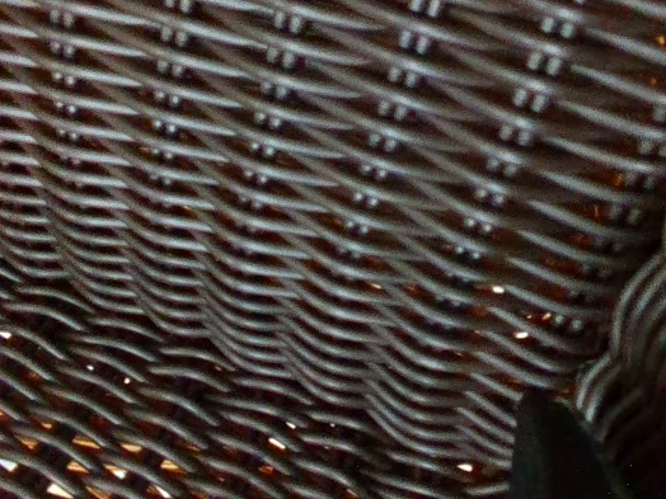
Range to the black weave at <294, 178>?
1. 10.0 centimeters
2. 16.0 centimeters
2.
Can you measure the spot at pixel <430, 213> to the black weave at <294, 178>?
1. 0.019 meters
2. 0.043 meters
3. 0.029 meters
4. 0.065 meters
3.
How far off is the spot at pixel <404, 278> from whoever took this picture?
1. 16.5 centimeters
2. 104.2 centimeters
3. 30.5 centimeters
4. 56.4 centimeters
1.
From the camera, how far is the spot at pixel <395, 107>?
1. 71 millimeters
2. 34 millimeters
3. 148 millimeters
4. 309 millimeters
3.
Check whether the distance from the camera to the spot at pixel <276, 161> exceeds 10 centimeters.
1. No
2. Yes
2.
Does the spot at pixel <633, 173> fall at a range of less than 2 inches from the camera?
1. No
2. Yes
1.
